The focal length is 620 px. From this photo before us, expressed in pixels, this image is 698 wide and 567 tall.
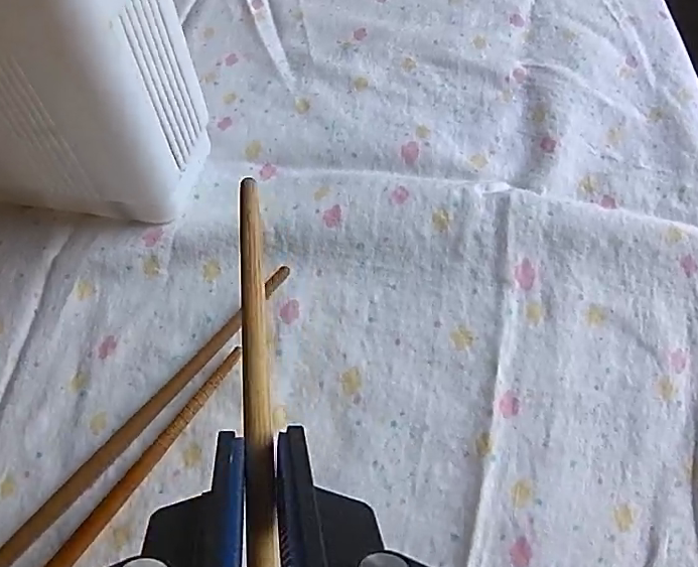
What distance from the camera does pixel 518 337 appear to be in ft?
0.701

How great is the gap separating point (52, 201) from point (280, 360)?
12.7 cm

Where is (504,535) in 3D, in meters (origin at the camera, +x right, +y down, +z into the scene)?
(0.050, 0.077, 0.178)

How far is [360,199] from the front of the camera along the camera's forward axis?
241 millimetres

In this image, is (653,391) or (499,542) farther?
(653,391)

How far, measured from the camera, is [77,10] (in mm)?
154

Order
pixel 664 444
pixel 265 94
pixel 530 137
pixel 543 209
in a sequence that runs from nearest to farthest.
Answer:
pixel 664 444 < pixel 543 209 < pixel 530 137 < pixel 265 94

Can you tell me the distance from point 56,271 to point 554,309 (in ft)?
0.645

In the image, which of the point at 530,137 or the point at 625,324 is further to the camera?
the point at 530,137

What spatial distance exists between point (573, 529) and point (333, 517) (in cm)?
11.8

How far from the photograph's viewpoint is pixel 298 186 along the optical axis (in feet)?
0.828

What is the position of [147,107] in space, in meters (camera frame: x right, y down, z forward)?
(-0.068, -0.061, 0.200)

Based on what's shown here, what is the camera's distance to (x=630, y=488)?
0.183 meters

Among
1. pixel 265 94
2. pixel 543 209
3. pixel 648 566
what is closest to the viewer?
pixel 648 566

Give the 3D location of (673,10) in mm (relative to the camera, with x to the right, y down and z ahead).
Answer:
(459, -370, 713)

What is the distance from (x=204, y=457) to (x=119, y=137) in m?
0.113

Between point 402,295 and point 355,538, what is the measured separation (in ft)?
0.460

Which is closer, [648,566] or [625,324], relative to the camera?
[648,566]

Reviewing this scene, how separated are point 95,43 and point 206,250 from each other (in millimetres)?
95

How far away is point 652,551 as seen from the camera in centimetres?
17.1

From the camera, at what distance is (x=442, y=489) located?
0.187 m

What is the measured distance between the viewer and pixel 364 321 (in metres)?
0.221

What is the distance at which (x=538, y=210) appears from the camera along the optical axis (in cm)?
23.6
